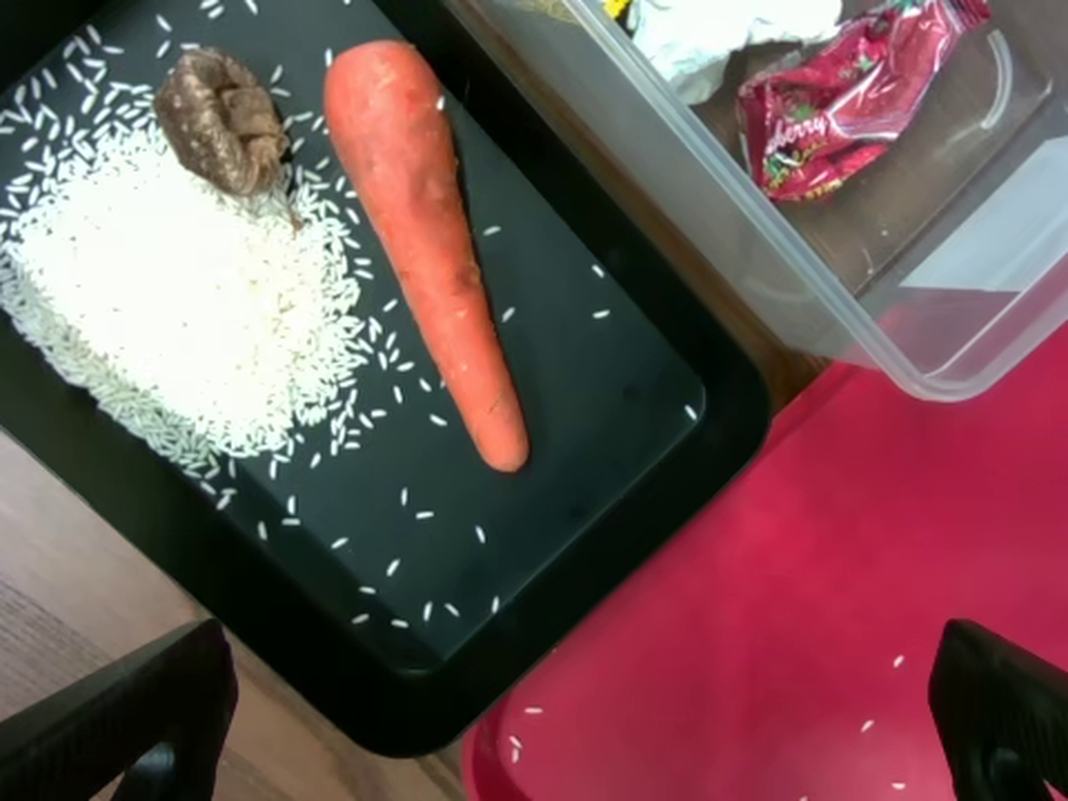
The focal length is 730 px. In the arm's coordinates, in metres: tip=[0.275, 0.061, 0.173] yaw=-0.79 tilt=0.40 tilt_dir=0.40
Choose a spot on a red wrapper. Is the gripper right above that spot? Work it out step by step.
Red wrapper: pixel (842, 101)
Spot straight below the gripper: (510, 453)
Gap right in the picture: about 0.125 m
Gap up in the picture: about 0.134 m
Picture right, in the arm's axes = (cos(yaw), sin(yaw)) = (cos(-0.79), sin(-0.79)) = (0.704, -0.710)
Picture up, in the arm's axes = (-sin(yaw), cos(yaw)) = (0.710, 0.704)
Move = gap right * picture right + gap up * picture up = 0.125 * (0.704, -0.710) + 0.134 * (0.710, 0.704) = (0.183, 0.006) m
Goal = tip + move = (0.275, 0.061) + (0.183, 0.006) = (0.458, 0.067) m
Length of the move = sqrt(0.183^2 + 0.006^2) = 0.183 m
Lined up (within 0.02 m)? 0.183 >= 0.02, so no
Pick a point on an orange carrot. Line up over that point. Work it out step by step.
Orange carrot: pixel (432, 245)
Spot straight below the gripper: (510, 453)
Gap right in the picture: about -0.026 m
Gap up in the picture: about 0.073 m
Picture right, in the arm's axes = (cos(yaw), sin(yaw)) = (cos(-0.79), sin(-0.79)) = (0.704, -0.710)
Picture up, in the arm's axes = (-sin(yaw), cos(yaw)) = (0.710, 0.704)
Move = gap right * picture right + gap up * picture up = -0.026 * (0.704, -0.710) + 0.073 * (0.710, 0.704) = (0.034, 0.070) m
Goal = tip + move = (0.275, 0.061) + (0.034, 0.070) = (0.309, 0.131) m
Length of the move = sqrt(0.034^2 + 0.070^2) = 0.078 m
Already lined up (within 0.02 m)? 0.078 >= 0.02, so no
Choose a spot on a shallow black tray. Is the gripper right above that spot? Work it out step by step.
Shallow black tray: pixel (621, 434)
Spot straight below the gripper: (510, 453)
Gap right in the picture: about 0.045 m
Gap up in the picture: about 0.005 m
Picture right, in the arm's axes = (cos(yaw), sin(yaw)) = (cos(-0.79), sin(-0.79)) = (0.704, -0.710)
Picture up, in the arm's axes = (-sin(yaw), cos(yaw)) = (0.710, 0.704)
Move = gap right * picture right + gap up * picture up = 0.045 * (0.704, -0.710) + 0.005 * (0.710, 0.704) = (0.035, -0.028) m
Goal = tip + move = (0.275, 0.061) + (0.035, -0.028) = (0.310, 0.033) m
Length of the move = sqrt(0.035^2 + (-0.028)^2) = 0.045 m
Lined up (within 0.02 m)? 0.045 >= 0.02, so no
